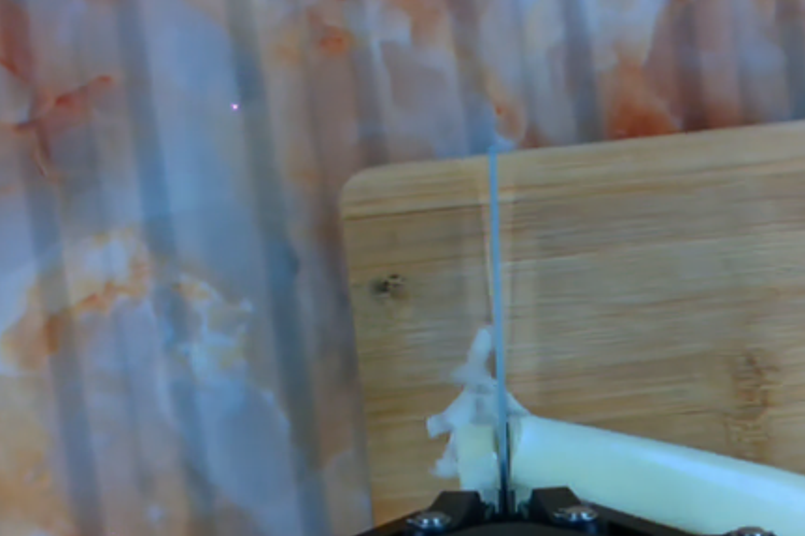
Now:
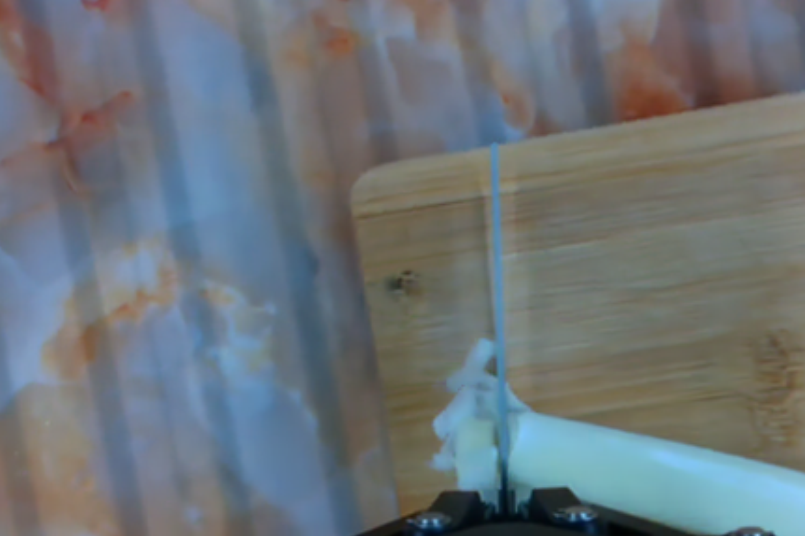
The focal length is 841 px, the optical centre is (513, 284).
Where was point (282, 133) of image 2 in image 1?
[269, 128]
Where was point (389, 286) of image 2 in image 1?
[374, 289]
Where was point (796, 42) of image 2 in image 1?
[781, 72]
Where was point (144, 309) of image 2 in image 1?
[113, 300]
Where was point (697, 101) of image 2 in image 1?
[685, 125]
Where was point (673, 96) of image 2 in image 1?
[662, 118]
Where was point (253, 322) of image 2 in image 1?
[227, 319]
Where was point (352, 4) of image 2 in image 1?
[347, 4]
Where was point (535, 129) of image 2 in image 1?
[526, 142]
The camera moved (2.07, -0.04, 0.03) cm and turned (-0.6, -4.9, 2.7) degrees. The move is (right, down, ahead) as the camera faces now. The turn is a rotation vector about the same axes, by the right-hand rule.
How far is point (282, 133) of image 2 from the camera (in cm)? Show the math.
Same point in image 1: (269, 128)
Lens distortion: small
With the camera's turn undone = (269, 128) rotated by (0.6, 4.9, -2.7) degrees = (338, 132)
Disparity in x = 338 - 282 = 56 px
Pixels from centre = 338 - 513 = -175 px
Depth = (focal length · move right - pixels from centre · move ahead) / disparity = (841 · 2.07 - (-175) · 0.03) / 56 = (1740.87 - (-5.25)) / 56 = 1746.12 / 56 = 31.2 cm
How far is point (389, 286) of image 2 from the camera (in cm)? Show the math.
Same point in image 1: (374, 289)
Lens distortion: small
With the camera's turn undone = (374, 289) rotated by (0.6, 4.9, -2.7) degrees = (447, 285)
Disparity in x = 447 - 389 = 58 px
Pixels from centre = 447 - 513 = -66 px
Depth = (focal length · move right - pixels from centre · move ahead) / disparity = (841 · 2.07 - (-66) · 0.03) / 58 = (1740.87 - (-1.98)) / 58 = 1742.85 / 58 = 30.0 cm
